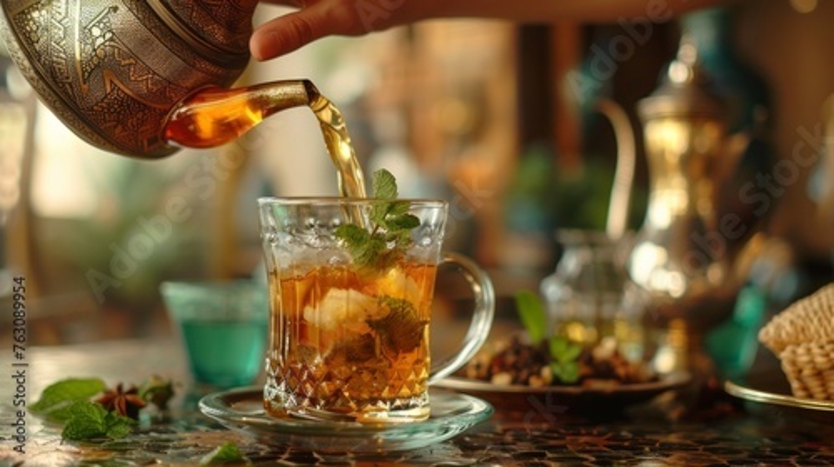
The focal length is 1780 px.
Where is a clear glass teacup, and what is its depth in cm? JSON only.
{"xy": [359, 307], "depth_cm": 85.3}
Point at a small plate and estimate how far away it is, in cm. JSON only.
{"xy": [346, 434], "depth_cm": 82.5}
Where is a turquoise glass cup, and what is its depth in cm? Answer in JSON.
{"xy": [221, 329], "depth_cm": 105.7}
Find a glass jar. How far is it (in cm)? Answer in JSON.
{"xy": [594, 292], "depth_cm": 127.4}
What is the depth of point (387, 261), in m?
0.862
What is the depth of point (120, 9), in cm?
88.7
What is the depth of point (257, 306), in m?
1.087
